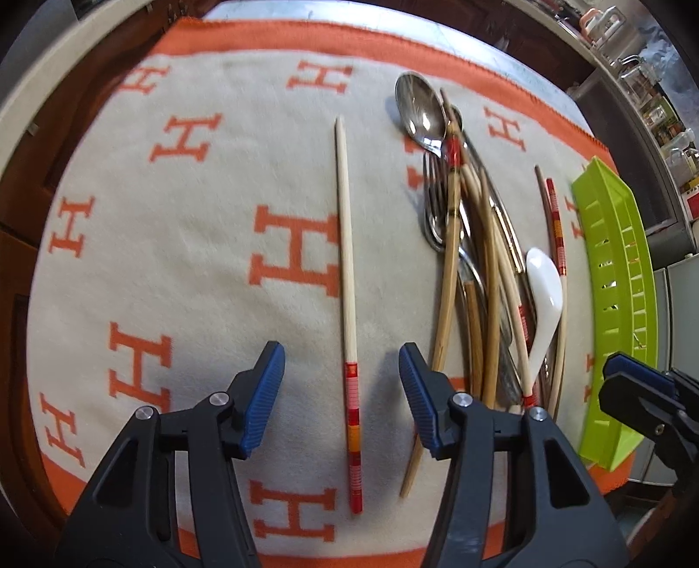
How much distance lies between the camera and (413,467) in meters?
0.11

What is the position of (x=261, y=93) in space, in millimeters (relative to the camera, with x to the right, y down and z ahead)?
(-58, -128, 153)

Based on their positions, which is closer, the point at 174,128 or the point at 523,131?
the point at 174,128

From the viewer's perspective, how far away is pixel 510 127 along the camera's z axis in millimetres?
187

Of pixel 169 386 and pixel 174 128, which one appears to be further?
pixel 174 128

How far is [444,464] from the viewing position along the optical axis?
0.372 ft

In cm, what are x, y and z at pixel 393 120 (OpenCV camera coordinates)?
(3.5, -10.6, 16.2)

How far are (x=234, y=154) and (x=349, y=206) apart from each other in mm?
76

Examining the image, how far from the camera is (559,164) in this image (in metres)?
0.19

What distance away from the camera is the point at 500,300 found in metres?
0.14

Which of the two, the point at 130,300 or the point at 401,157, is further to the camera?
the point at 401,157

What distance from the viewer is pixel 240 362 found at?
0.372 feet

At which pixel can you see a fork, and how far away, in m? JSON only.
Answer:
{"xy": [435, 201], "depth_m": 0.142}

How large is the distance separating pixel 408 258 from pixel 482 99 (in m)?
0.19

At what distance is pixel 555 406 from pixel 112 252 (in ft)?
0.97

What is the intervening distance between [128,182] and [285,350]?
144mm

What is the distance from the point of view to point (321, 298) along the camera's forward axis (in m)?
0.13

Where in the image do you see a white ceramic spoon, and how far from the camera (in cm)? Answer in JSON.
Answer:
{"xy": [542, 302], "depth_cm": 12.9}

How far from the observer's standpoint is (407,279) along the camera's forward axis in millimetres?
135

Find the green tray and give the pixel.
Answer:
[612, 306]

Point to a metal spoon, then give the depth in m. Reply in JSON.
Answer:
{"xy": [422, 109], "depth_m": 0.150}
